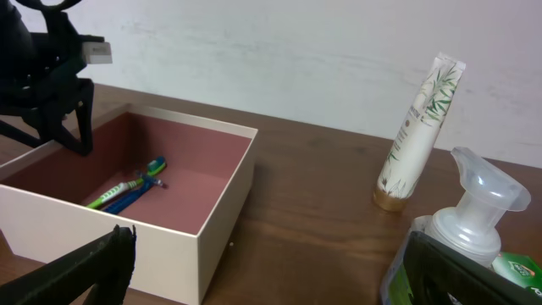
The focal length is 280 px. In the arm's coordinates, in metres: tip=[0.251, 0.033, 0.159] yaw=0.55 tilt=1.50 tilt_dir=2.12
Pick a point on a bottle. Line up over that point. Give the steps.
Bottle: at (461, 224)
Spot straight below the gripper: below the picture
Gap right in the picture ~ 0.134 m
Gap up in the picture ~ 0.073 m
Picture right, in the arm's axes = (cos(yaw), sin(yaw)) = (cos(0.55), sin(0.55)) = (0.853, 0.523)
Picture up, in the arm's axes = (-sin(yaw), cos(yaw)) = (-0.523, 0.853)
Move = gap right * picture right + gap up * picture up = 0.134 * (0.853, 0.523) + 0.073 * (-0.523, 0.853) = (0.076, 0.132) m
New position = tip + move = (0.251, 0.033) + (0.076, 0.132) = (0.327, 0.165) m
Distance to move = sqrt(0.076**2 + 0.132**2) = 0.152 m
Lined up before moving (within 0.02 m)? 0.152 >= 0.02, so no
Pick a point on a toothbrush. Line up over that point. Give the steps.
Toothbrush: at (157, 165)
Spot straight below the gripper: below the picture
Gap right in the picture ~ -0.149 m
Gap up in the picture ~ 0.262 m
Picture right, in the arm's axes = (cos(yaw), sin(yaw)) = (cos(0.55), sin(0.55)) = (0.853, 0.523)
Picture up, in the arm's axes = (-sin(yaw), cos(yaw)) = (-0.523, 0.853)
Move = gap right * picture right + gap up * picture up = -0.149 * (0.853, 0.523) + 0.262 * (-0.523, 0.853) = (-0.264, 0.146) m
New position = tip + move = (0.251, 0.033) + (-0.264, 0.146) = (-0.013, 0.179) m
Distance to move = sqrt((-0.264)**2 + 0.146**2) = 0.302 m
Lined up before moving (within 0.02 m)? 0.302 >= 0.02, so no
